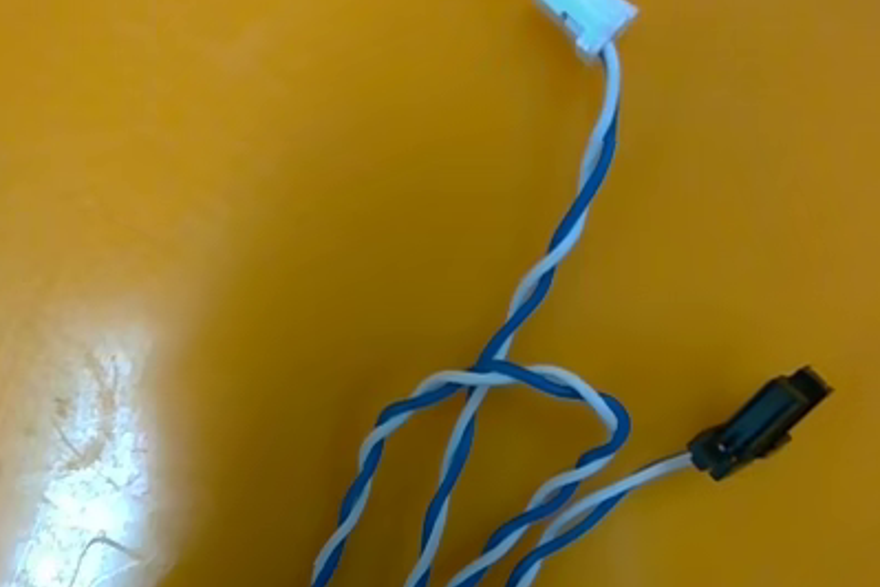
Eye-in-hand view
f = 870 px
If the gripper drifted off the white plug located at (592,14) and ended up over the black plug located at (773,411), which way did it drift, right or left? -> right
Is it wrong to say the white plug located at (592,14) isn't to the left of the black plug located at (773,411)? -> yes
